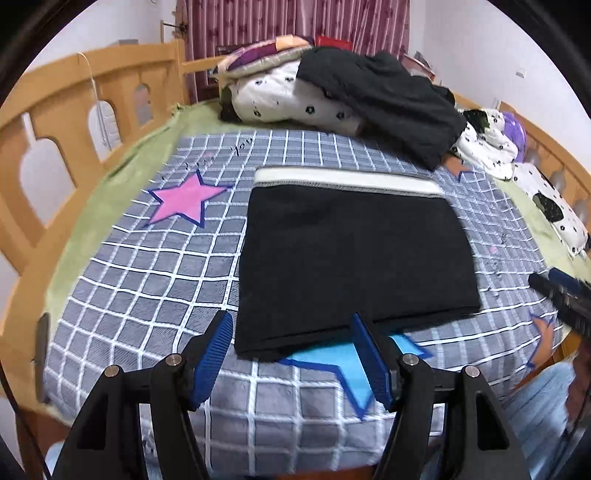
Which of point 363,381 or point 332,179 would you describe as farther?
point 332,179

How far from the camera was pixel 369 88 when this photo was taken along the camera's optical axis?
0.457 metres

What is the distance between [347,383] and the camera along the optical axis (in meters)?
0.195

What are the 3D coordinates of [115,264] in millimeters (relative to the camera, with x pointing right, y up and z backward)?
(-271, -13, -273)

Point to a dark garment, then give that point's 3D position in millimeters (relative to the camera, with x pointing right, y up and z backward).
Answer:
(381, 100), at (234, 411, -462)

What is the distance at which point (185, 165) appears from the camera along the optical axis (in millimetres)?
466

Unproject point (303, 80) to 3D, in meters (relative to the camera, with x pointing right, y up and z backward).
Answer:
(0.032, 0.476, -0.479)

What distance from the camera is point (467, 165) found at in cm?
55.9

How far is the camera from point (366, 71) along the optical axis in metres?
0.466

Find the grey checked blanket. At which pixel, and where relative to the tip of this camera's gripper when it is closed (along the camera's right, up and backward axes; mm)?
(148, 281), offset (-196, 1, -135)

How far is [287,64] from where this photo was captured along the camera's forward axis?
1.812ft

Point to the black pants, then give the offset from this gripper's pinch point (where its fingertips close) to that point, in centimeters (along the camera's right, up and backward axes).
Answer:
(351, 259), offset (6.8, 3.2, -12.4)

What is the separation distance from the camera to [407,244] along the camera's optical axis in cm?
27.0

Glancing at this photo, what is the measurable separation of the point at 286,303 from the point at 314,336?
0.140 ft

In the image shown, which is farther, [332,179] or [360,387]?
[332,179]

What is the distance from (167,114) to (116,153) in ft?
1.367

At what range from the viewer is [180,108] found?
798mm

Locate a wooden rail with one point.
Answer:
[55,122]

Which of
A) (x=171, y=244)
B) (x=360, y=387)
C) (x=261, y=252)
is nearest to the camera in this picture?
(x=360, y=387)

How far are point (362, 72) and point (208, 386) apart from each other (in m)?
0.721

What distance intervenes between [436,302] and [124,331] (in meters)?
0.369
